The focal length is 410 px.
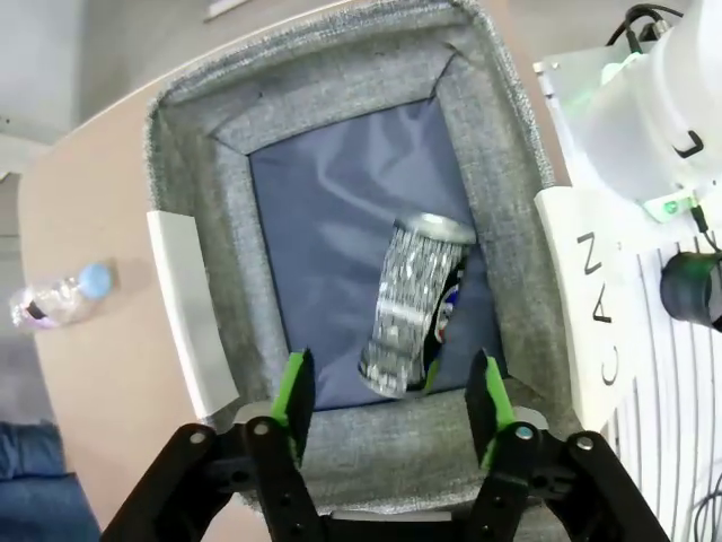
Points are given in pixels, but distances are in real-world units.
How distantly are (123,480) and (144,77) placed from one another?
1.250 metres

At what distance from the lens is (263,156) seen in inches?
12.30

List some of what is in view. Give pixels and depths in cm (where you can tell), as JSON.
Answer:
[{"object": "small plastic bottle", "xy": [58, 296], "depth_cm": 35.4}, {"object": "basket", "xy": [371, 58]}, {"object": "can", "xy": [412, 306]}]

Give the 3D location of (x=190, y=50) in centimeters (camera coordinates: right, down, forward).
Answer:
(-56.3, -75.9, 103.9)

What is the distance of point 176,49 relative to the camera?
41.32 inches

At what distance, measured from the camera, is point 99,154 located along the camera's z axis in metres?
0.361

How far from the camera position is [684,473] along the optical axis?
1.057 ft

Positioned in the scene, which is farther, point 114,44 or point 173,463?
point 114,44

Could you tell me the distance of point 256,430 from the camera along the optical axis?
10.4cm

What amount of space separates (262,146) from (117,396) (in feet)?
0.958

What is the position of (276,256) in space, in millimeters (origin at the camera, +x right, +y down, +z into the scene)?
(-72, -28, 313)

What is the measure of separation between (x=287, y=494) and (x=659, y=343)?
39.5cm

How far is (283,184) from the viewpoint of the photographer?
0.310 metres

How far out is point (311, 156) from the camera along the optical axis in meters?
0.305

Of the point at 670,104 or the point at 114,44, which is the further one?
the point at 114,44

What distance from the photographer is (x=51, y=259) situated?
1.239 ft

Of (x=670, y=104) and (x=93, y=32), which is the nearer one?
(x=670, y=104)

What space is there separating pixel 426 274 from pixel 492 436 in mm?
157
